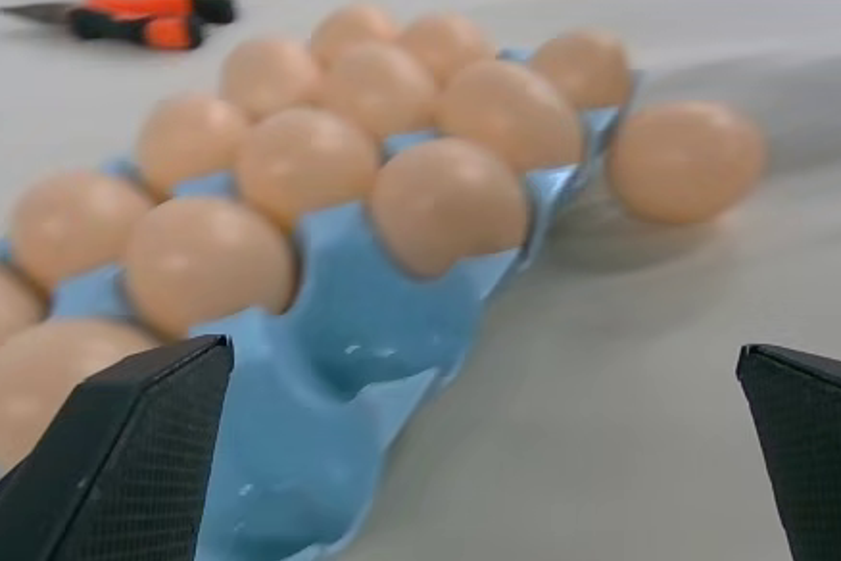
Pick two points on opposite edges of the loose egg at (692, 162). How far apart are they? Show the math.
Physical size ≈ 4.9 cm
Edges: (607, 162), (765, 162)
Apparent size = 765 - 607 = 158 px
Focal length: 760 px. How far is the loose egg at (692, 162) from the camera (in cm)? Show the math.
Depth = focal length * physical size / apparent size = 760 * 4.9 / 158 = 23.6 cm
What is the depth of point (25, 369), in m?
0.170
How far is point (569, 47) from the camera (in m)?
0.265
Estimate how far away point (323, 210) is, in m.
0.212
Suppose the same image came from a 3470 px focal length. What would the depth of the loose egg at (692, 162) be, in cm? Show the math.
Depth = focal length * physical size / apparent size = 3470 * 4.9 / 158 = 107.6 cm
